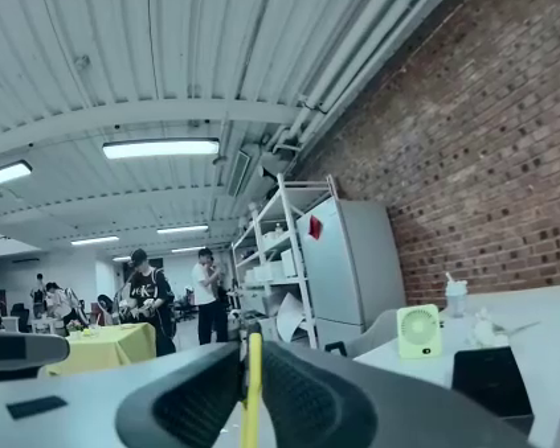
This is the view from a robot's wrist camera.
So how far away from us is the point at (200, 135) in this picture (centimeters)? 227.9 centimeters from the camera.
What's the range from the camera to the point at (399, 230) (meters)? It's 1.527 meters away.
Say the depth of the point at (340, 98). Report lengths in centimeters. I'd say 168.6 centimeters.
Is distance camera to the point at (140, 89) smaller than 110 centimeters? Nope.
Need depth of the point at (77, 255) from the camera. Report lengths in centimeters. Somewhere near 372.0 centimeters.
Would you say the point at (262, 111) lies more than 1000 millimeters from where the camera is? Yep.
